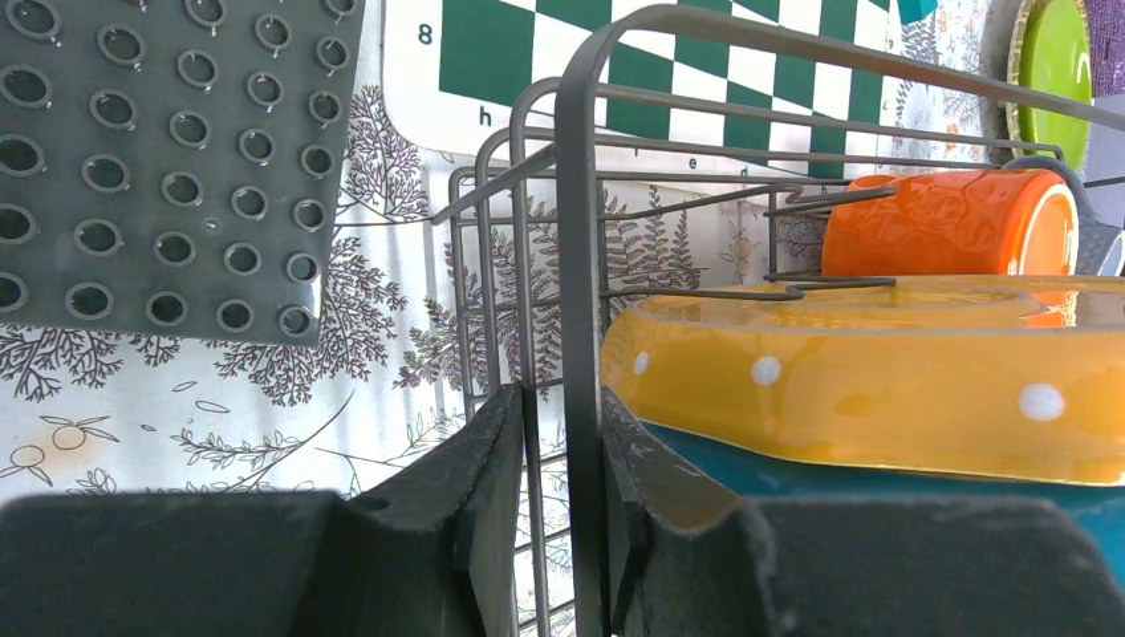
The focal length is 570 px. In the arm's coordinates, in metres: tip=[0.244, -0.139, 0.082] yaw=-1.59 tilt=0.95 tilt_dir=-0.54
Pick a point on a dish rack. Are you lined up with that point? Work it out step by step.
Dish rack: pixel (584, 299)
Going straight down, the gripper lands at: (443, 360)
Offset right in the image ≈ -0.021 m, ignoring height (the point only appears right of the landing spot because of the viewpoint)
Offset up in the image ≈ 0.028 m
Image right, in the arm's axes = (cos(yaw), sin(yaw)) = (cos(-1.59), sin(-1.59)) = (-0.019, -1.000)
Image up, in the arm's axes = (-sin(yaw), cos(yaw)) = (1.000, -0.019)
Move = offset right * image right + offset up * image up = -0.021 * (-0.019, -1.000) + 0.028 * (1.000, -0.019) = (0.028, 0.020) m
Target = tip + move = (0.244, -0.139) + (0.028, 0.020) = (0.272, -0.119) m
Distance to move = sqrt(0.028^2 + 0.020^2) = 0.034 m
Lined up (within 0.02 m)? 0.034 >= 0.02, so no
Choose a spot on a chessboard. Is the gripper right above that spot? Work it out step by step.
Chessboard: pixel (470, 49)
Going straight down, the gripper lands at: (443, 360)
Offset right in the image ≈ 0.010 m
Offset up in the image ≈ 0.111 m
Image right, in the arm's axes = (cos(yaw), sin(yaw)) = (cos(-1.59), sin(-1.59)) = (-0.019, -1.000)
Image up, in the arm's axes = (-sin(yaw), cos(yaw)) = (1.000, -0.019)
Move = offset right * image right + offset up * image up = 0.010 * (-0.019, -1.000) + 0.111 * (1.000, -0.019) = (0.111, -0.012) m
Target = tip + move = (0.244, -0.139) + (0.111, -0.012) = (0.355, -0.151) m
Distance to move = sqrt(0.111^2 + (-0.012)^2) = 0.112 m
Lined up (within 0.02 m)? 0.112 >= 0.02, so no
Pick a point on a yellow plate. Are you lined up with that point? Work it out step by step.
Yellow plate: pixel (943, 374)
Going straight down, the gripper lands at: (443, 360)
Offset right in the image ≈ 0.040 m
Offset up in the image ≈ 0.013 m, ignoring height (the point only appears below the landing spot because of the viewpoint)
Image right, in the arm's axes = (cos(yaw), sin(yaw)) = (cos(-1.59), sin(-1.59)) = (-0.019, -1.000)
Image up, in the arm's axes = (-sin(yaw), cos(yaw)) = (1.000, -0.019)
Move = offset right * image right + offset up * image up = 0.040 * (-0.019, -1.000) + 0.013 * (1.000, -0.019) = (0.012, -0.040) m
Target = tip + move = (0.244, -0.139) + (0.012, -0.040) = (0.256, -0.179) m
Distance to move = sqrt(0.012^2 + (-0.040)^2) = 0.042 m
Lined up (within 0.02 m)? 0.042 >= 0.02, so no
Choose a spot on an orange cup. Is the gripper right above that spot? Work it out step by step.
Orange cup: pixel (966, 222)
Going straight down, the gripper lands at: (443, 360)
Offset right in the image ≈ 0.209 m
Offset up in the image ≈ 0.055 m
Image right, in the arm's axes = (cos(yaw), sin(yaw)) = (cos(-1.59), sin(-1.59)) = (-0.019, -1.000)
Image up, in the arm's axes = (-sin(yaw), cos(yaw)) = (1.000, -0.019)
Move = offset right * image right + offset up * image up = 0.209 * (-0.019, -1.000) + 0.055 * (1.000, -0.019) = (0.051, -0.210) m
Target = tip + move = (0.244, -0.139) + (0.051, -0.210) = (0.295, -0.349) m
Distance to move = sqrt(0.051^2 + (-0.210)^2) = 0.216 m
Lined up (within 0.02 m)? 0.216 >= 0.02, so no
